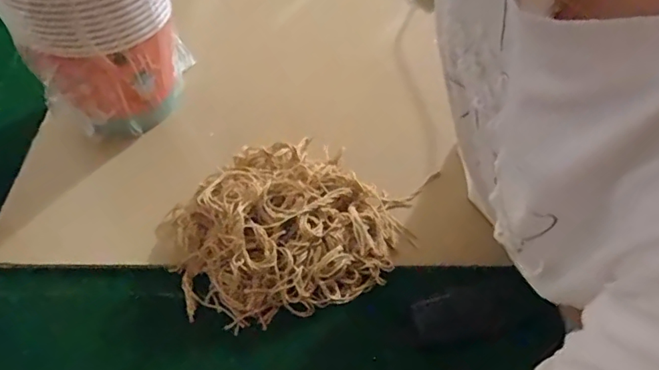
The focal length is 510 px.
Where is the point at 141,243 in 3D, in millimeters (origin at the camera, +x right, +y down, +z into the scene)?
(-297, 92, 802)

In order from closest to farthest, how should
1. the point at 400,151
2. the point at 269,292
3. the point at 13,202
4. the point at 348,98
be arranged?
the point at 269,292 → the point at 13,202 → the point at 400,151 → the point at 348,98

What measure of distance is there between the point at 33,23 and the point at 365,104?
0.487 metres

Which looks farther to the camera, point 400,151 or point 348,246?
point 400,151

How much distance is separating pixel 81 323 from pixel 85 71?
0.846 feet

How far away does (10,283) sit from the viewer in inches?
20.76

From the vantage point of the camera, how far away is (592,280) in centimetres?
26.5

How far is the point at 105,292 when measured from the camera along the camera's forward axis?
20.11 inches

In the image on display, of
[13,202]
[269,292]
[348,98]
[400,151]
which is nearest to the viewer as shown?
[269,292]

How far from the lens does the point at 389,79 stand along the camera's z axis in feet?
2.737

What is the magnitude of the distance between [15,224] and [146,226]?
24.7 cm

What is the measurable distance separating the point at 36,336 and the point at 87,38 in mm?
294

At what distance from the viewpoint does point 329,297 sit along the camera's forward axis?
0.512 meters

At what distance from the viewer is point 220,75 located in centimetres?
88.7

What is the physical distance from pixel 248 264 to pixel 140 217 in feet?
1.231

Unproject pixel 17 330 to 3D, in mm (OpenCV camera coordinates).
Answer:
(-295, 138, 479)

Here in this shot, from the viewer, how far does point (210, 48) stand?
0.889m

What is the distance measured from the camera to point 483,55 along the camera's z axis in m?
0.330

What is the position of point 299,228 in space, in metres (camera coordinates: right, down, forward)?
(-0.031, 0.045, 0.518)

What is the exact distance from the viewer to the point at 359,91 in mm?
850

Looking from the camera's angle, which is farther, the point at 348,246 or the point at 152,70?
the point at 152,70

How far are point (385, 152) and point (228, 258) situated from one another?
0.339m

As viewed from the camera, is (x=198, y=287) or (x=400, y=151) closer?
(x=198, y=287)
